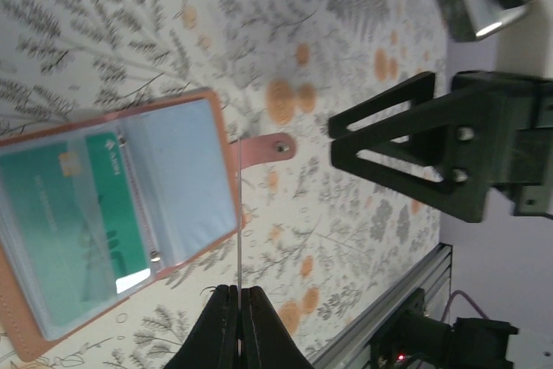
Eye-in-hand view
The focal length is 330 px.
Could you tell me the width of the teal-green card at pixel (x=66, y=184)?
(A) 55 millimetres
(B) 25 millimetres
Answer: (A) 55 millimetres
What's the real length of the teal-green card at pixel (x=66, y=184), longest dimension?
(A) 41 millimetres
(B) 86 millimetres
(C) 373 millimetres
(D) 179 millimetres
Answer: (B) 86 millimetres
